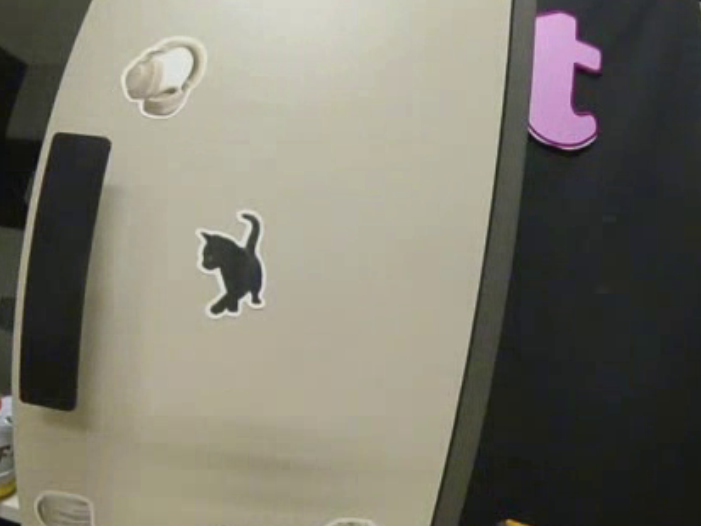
point [41, 498] depth value ... 24.0 centimeters
camera depth of point [389, 525] ... 27.4 centimeters
less depth (point [107, 206] vs point [581, 73]) ... point [107, 206]
